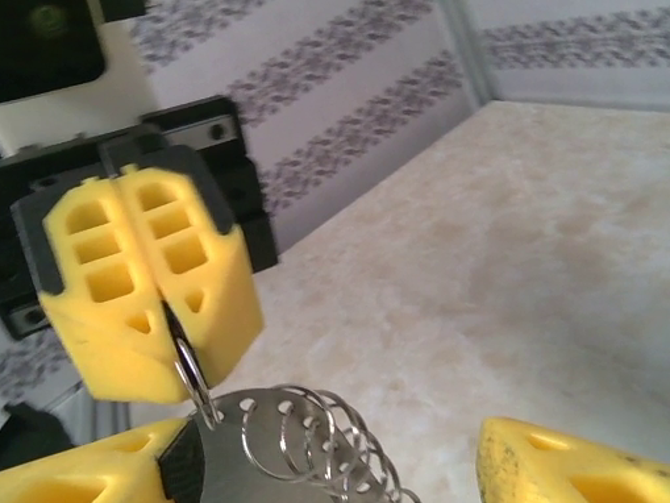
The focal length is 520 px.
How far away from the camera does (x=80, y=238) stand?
0.132 m

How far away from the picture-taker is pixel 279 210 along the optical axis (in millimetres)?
813

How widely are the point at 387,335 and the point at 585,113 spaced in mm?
410

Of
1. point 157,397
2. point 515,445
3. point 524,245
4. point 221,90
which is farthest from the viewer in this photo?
point 221,90

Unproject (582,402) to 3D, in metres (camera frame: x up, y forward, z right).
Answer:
(-0.105, 0.360, 0.173)

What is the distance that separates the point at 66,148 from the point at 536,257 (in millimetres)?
443

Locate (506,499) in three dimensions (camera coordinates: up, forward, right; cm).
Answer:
(-3.8, 8.0, 2.6)

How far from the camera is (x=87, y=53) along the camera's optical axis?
0.471 ft

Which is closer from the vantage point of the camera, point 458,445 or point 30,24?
point 30,24

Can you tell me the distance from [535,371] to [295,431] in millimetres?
322

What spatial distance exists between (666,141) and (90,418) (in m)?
0.756

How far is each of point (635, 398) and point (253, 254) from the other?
0.290 metres

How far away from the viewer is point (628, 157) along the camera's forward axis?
21.78 inches

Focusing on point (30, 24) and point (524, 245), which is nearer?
point (30, 24)

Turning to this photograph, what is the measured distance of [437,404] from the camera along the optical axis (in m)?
0.420

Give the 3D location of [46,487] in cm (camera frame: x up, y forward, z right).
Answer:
(-3.3, 7.2, -4.0)

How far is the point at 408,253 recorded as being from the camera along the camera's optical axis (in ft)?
2.020

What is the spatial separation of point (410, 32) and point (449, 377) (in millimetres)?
589

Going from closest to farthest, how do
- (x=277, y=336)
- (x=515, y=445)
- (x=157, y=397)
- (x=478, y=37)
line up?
1. (x=515, y=445)
2. (x=157, y=397)
3. (x=277, y=336)
4. (x=478, y=37)

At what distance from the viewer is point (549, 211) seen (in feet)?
1.800

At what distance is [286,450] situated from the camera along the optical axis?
0.126m

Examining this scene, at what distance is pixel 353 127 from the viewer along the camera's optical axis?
82.4 cm

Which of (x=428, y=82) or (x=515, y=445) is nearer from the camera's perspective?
(x=515, y=445)
